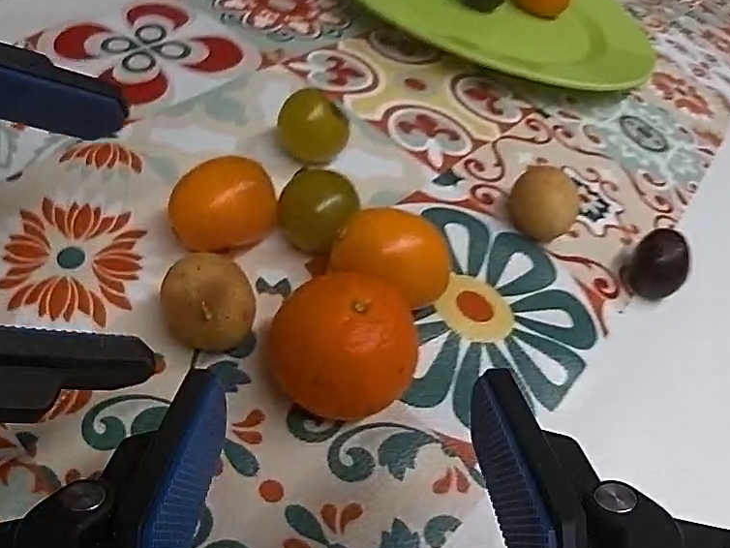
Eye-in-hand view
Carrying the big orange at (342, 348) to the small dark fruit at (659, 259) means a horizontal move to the right in the frame.
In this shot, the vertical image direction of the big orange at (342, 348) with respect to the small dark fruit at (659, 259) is down.
